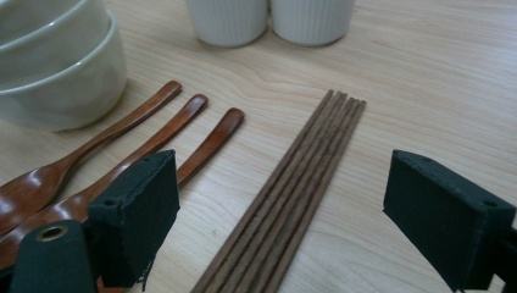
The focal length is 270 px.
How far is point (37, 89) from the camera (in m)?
0.165
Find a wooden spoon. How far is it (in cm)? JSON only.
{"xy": [29, 192], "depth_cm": 17.6}
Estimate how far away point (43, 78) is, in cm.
16.5
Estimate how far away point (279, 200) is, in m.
0.172
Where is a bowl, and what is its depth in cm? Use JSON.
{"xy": [65, 100], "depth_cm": 18.3}
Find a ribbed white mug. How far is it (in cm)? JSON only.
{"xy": [228, 21], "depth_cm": 25.7}
